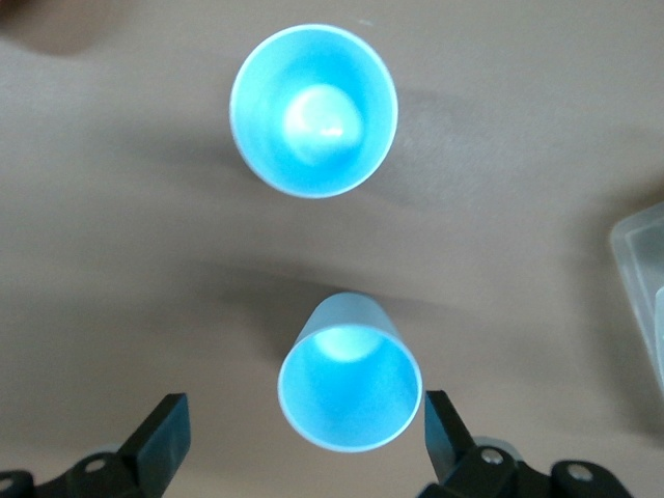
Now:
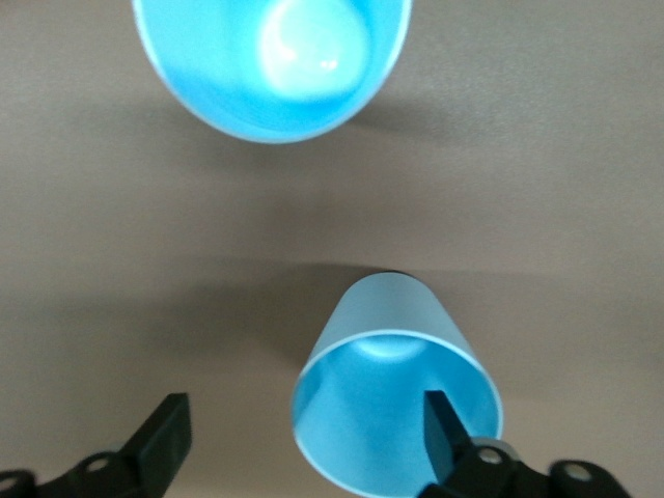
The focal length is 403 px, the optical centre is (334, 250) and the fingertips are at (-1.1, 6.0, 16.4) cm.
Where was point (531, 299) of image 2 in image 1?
[452, 324]
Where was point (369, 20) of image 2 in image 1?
[364, 116]
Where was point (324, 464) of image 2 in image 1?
[299, 423]
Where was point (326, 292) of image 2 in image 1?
[303, 301]
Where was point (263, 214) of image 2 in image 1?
[261, 235]
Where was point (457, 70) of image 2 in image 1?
[418, 158]
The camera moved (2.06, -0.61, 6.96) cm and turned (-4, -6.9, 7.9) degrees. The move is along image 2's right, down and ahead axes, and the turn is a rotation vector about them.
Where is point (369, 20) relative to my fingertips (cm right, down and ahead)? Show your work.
Match in image 1: (364, 116)
Lens distortion: small
With the camera's turn undone = (364, 116) rotated by (4, 6.9, -7.9) degrees = (393, 75)
Shift in y = 75 - 20 = 55 px
Pixels from centre = 75 - 250 = -175 px
Depth = (focal length * move down - pixels from centre * move ahead) / shift = (403 * (-0.61) - (-175) * 6.96) / 55 = (-245.83 - (-1218)) / 55 = 972.17 / 55 = 17.7 cm
Right of the camera = (x - centre x) * depth / focal length = (369 - 334) * 17.7 / 403 = 1.5 cm
Down from the camera = (y - centre y) * depth / focal length = (20 - 250) * 17.7 / 403 = -10.1 cm
From the fingertips = (right, down, depth) - fingertips = (1.5, -10.1, 17.7) - (-1.1, 6.0, 16.4) = (2.6, -16.1, 1.3) cm
Between the fingers? no
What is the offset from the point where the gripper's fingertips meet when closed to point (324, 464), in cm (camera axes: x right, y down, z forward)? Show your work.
Match in image 1: (299, 423)
Lens distortion: small
With the camera's turn undone = (299, 423) rotated by (4, 6.9, -7.9) degrees = (369, 390)
Shift in y = 390 - 464 = -74 px
Pixels from centre = 390 - 250 = 140 px
Depth = (focal length * move down - pixels from centre * move ahead) / shift = (403 * (-0.61) - 140 * 6.96) / (-74) = (-245.83 - 974.4) / (-74) = -1220.23 / (-74) = 16.5 cm
Right of the camera = (x - centre x) * depth / focal length = (324 - 334) * 16.5 / 403 = -0.4 cm
Down from the camera = (y - centre y) * depth / focal length = (464 - 250) * 16.5 / 403 = 8.8 cm
From the fingertips = (right, down, depth) - fingertips = (-0.4, 8.8, 16.5) - (-1.1, 6.0, 16.4) = (0.7, 2.8, 0.1) cm
Between the fingers? no
